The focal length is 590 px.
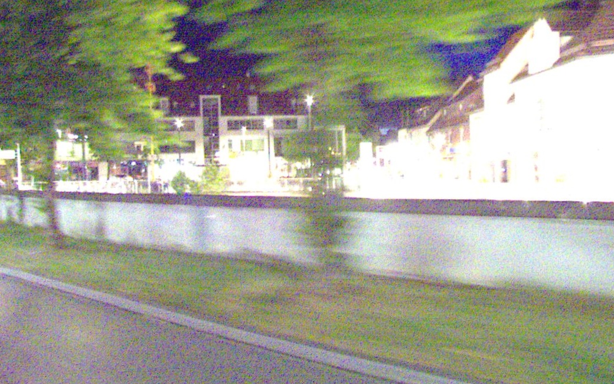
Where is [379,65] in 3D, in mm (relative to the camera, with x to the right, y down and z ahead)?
(891, -1513, 7218)

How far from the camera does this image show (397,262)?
7546 millimetres

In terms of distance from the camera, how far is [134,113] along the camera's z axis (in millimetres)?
11742

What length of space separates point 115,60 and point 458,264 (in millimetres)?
7284

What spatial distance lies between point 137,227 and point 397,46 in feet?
22.1

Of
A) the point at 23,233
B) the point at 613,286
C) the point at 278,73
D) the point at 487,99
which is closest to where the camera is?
the point at 613,286

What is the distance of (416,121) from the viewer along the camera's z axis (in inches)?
2940

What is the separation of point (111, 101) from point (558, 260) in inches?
335

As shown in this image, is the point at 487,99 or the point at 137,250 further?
the point at 487,99

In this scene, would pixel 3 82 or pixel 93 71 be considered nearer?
pixel 3 82

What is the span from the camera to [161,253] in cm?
1118

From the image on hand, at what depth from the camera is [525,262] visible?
649 cm

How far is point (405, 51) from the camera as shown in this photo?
7449 mm

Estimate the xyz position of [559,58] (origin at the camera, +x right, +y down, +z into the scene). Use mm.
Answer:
(13888, -7165, 32883)

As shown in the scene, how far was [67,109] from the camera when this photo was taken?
1180cm

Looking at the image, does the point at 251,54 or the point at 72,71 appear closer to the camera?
the point at 251,54

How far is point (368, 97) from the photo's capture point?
8.44 meters

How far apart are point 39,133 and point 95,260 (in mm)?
2470

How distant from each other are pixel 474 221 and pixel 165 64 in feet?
26.6

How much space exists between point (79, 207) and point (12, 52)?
435 cm

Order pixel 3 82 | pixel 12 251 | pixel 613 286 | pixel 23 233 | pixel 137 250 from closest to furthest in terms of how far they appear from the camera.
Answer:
pixel 613 286
pixel 3 82
pixel 137 250
pixel 12 251
pixel 23 233

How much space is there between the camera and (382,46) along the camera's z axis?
6.98 m

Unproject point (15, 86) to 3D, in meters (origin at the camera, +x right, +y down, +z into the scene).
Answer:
(-5.46, -1.92, 10.74)
